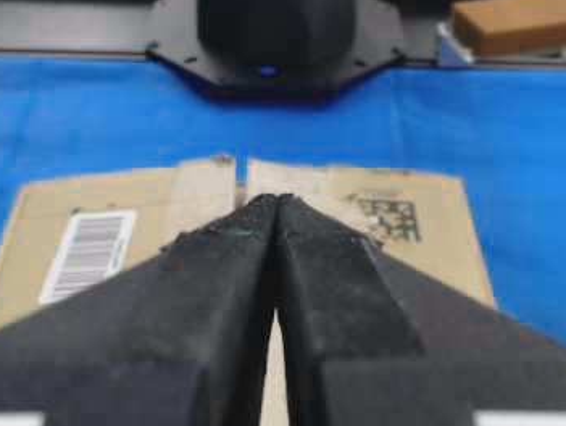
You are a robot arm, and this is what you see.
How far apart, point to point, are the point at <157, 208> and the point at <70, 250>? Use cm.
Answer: About 4.4 cm, straight-line.
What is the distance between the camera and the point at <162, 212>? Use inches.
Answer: It's roughly 16.9 in from the lens.
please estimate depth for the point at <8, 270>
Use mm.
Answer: Estimated at 394 mm.
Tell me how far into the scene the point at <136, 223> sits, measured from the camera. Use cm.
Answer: Its depth is about 42.2 cm.
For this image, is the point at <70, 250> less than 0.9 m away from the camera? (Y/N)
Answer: Y
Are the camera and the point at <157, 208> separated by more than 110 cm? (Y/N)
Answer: N
